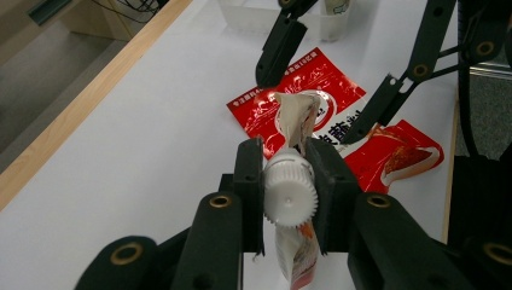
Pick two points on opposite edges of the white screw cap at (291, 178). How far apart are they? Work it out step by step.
True size ≈ 2.8 cm
Edge pixels: (291, 149), (291, 226)
Apparent size = 226 - 149 = 77 px
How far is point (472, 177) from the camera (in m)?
0.349
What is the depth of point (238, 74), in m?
0.411
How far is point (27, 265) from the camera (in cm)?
30.0
